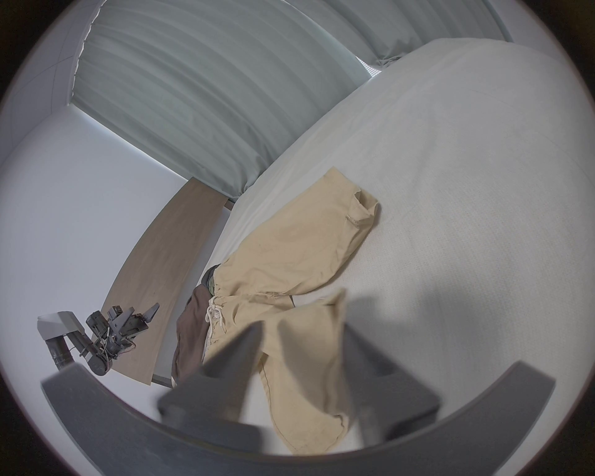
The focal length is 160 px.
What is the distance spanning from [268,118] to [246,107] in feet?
0.552

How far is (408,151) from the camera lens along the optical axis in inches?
7.83

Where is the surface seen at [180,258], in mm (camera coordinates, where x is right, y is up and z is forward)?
(-766, -130, 918)

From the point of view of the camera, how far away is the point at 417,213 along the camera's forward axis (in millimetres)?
149

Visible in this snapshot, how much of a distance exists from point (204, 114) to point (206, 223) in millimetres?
805

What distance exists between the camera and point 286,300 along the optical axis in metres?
0.227

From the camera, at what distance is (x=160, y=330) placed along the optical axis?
64.9cm

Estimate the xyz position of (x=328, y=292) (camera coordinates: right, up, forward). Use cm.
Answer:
(3.8, -6.5, 18.8)

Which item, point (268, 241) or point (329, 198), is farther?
point (268, 241)

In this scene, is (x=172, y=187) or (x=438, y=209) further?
(x=172, y=187)

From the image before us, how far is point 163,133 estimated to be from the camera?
0.901 m

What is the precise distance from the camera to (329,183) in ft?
1.031

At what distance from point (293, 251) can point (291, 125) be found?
3.352 ft

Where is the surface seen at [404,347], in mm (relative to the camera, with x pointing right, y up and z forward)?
(90, -90, 101)

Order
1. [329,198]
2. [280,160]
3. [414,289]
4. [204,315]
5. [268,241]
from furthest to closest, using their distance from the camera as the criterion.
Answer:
[280,160]
[204,315]
[268,241]
[329,198]
[414,289]

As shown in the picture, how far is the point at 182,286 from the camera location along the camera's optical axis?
848 millimetres

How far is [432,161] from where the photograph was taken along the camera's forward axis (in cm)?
15.8

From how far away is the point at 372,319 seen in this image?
5.36 inches

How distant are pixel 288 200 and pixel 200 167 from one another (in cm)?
118.4

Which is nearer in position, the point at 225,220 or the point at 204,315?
the point at 204,315

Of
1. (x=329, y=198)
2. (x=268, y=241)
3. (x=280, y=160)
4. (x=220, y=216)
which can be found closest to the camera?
(x=329, y=198)

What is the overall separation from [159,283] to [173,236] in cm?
33.7

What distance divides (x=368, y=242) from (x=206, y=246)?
1181mm
